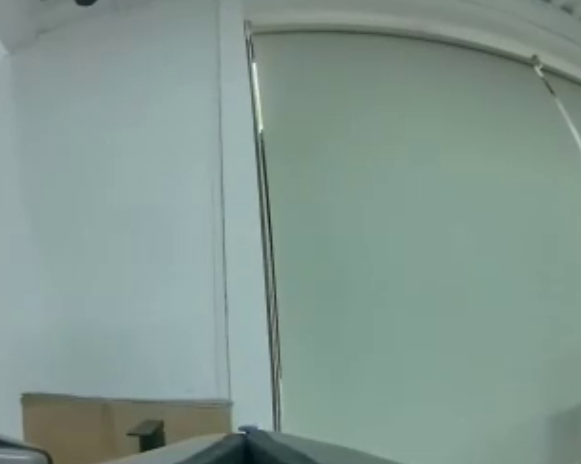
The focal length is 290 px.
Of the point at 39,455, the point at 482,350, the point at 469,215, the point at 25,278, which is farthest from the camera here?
the point at 469,215

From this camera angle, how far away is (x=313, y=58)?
125.6 centimetres

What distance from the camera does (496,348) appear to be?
0.84m

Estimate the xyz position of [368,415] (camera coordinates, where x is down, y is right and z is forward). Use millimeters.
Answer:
(529, 246, 739)

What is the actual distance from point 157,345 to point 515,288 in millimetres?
1190

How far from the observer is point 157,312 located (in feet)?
2.13

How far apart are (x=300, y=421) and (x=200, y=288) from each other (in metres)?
0.48

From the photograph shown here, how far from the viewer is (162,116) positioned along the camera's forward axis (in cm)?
88.0

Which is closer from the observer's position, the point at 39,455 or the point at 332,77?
the point at 39,455

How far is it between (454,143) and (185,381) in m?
1.28

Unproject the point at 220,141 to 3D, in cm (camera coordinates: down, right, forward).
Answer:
(-27.1, -20.2, 83.9)

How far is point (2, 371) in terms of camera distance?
544 millimetres

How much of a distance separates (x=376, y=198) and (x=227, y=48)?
745mm

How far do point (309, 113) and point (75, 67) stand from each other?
39.77 inches

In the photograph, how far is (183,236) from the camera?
0.73 metres

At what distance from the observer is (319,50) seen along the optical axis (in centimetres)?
128.2

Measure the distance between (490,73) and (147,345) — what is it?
1.96 meters

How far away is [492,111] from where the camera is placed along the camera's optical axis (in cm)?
124.0

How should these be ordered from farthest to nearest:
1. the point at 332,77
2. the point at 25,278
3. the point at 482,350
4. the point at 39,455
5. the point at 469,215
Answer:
the point at 332,77
the point at 469,215
the point at 482,350
the point at 25,278
the point at 39,455

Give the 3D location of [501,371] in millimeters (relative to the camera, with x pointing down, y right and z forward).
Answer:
(436, 734, 810)

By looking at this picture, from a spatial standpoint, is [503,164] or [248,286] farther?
[503,164]

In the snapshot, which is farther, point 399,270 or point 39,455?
point 399,270

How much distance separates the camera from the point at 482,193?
3.465 ft
